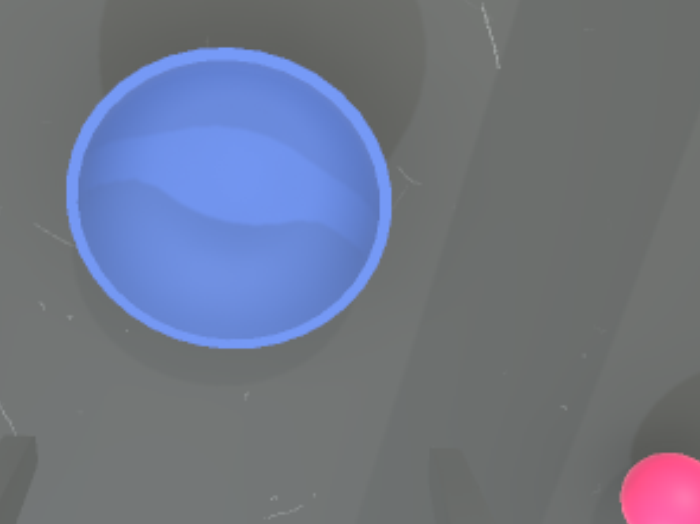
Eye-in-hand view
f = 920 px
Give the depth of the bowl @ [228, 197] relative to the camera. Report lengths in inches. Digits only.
10.1
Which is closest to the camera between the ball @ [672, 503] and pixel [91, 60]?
pixel [91, 60]
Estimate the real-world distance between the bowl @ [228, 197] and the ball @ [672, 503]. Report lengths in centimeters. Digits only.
15.9
